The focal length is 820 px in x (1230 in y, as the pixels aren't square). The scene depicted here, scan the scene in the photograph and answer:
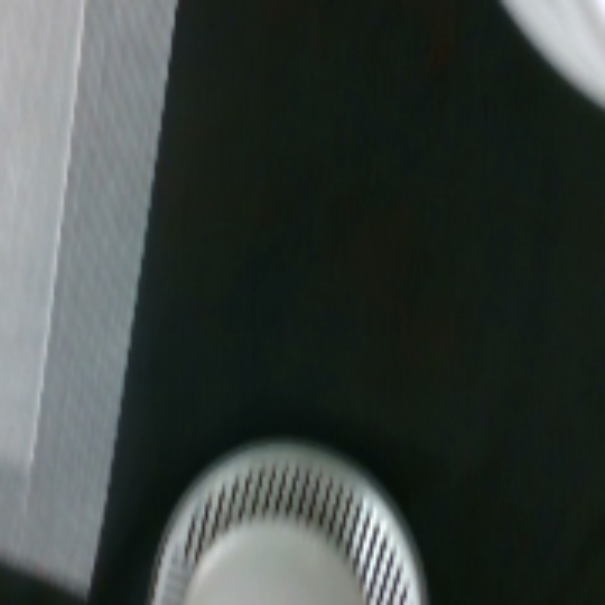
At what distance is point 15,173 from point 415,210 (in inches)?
7.91

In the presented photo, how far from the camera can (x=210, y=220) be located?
1.378 feet

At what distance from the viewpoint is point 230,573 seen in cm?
40.0

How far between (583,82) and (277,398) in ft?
0.605

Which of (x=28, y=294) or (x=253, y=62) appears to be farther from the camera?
(x=28, y=294)

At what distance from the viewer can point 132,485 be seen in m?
0.453

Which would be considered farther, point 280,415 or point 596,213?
point 280,415

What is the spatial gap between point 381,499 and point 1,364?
0.206 meters

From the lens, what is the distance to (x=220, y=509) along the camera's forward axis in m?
0.427

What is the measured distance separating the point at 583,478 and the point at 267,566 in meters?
0.173

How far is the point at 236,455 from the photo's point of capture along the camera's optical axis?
1.390ft

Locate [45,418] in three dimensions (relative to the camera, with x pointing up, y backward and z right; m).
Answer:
(-0.042, -0.449, -0.138)

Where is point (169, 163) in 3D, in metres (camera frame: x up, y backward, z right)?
(0.046, -0.415, -0.066)

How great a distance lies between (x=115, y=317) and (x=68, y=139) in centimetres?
6.5

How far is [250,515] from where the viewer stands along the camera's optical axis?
0.424 metres

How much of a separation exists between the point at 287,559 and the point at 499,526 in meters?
0.122

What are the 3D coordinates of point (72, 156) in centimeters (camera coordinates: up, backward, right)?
(4.9, -41.8, -11.5)

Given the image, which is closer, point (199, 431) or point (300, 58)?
point (300, 58)

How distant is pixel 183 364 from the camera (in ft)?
1.432

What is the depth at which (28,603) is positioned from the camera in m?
0.470

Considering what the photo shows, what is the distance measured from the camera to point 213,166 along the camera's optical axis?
0.414 meters
